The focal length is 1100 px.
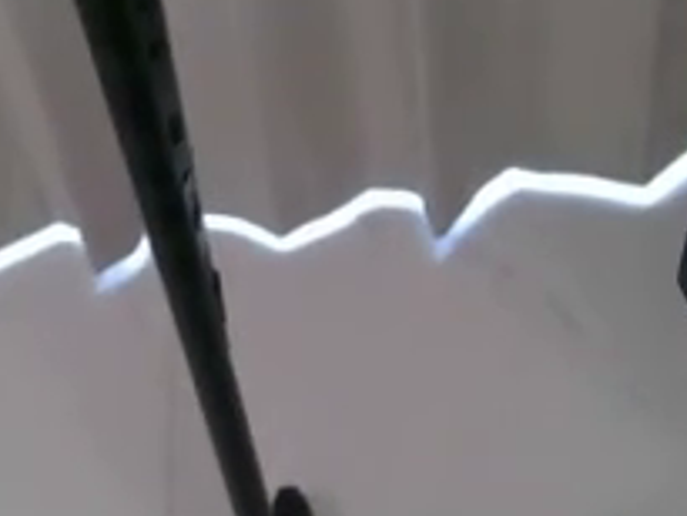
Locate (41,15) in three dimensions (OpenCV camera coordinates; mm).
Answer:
(-314, -254, 1098)

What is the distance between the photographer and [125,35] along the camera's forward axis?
387mm

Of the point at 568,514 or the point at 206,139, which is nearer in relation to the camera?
the point at 568,514

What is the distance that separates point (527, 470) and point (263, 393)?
27.3cm

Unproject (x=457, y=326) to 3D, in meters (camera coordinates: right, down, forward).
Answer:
(0.117, 0.073, 1.199)

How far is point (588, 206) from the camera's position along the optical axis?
4.282 ft

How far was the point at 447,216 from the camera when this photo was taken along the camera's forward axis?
1291 millimetres

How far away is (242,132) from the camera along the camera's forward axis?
123.6 cm

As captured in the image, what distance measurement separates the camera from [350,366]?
1.17 m

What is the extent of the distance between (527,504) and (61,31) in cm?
65.8

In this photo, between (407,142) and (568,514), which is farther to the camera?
(407,142)

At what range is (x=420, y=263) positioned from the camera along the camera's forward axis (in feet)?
4.13

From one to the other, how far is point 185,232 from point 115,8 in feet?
0.39

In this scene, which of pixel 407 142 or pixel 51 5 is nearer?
pixel 51 5

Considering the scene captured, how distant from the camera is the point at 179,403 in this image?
1.14 metres

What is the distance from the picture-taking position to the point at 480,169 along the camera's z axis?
4.269 feet

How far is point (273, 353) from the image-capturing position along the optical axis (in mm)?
1187

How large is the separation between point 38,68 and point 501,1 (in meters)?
0.49

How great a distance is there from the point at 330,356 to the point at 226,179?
0.26 metres

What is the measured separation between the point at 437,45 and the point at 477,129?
0.13m

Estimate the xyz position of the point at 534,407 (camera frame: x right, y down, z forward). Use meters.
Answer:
(0.185, 0.148, 1.126)
